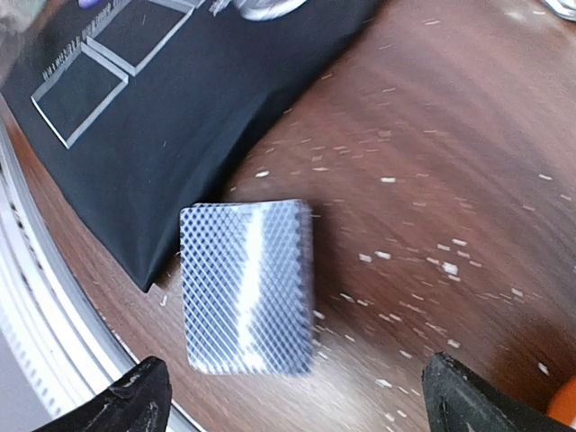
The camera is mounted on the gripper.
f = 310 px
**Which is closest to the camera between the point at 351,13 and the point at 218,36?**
the point at 351,13

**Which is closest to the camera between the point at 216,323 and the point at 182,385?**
the point at 216,323

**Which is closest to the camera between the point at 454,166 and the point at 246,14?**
the point at 454,166

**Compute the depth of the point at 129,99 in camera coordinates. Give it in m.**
about 0.192 metres

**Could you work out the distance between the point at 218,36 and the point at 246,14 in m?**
about 0.026 metres

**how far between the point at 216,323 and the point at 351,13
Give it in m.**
about 0.198 metres

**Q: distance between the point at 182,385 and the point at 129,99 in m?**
about 0.203 metres

